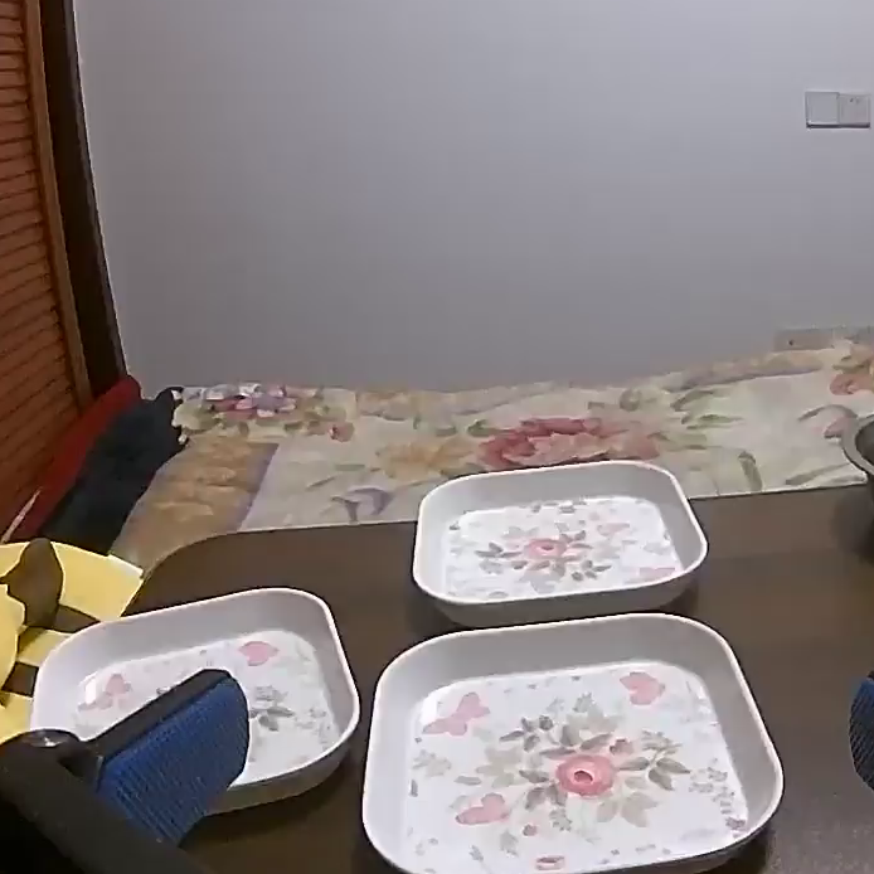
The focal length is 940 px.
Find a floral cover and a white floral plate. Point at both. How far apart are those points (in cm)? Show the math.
Floral cover: at (272, 455), depth: about 134.8 cm
White floral plate: at (601, 751), depth: about 35.9 cm
Gap in the image plane: about 46.5 cm
Depth gap = 134.8 - 35.9 = 98.9 cm
Straight-line distance = sqrt(gap in the image plane^2 + depth gap^2) = sqrt(46.5^2 + 98.9^2) = 109.3 cm
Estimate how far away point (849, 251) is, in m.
2.29
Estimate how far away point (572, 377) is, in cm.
239.5
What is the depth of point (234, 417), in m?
1.47
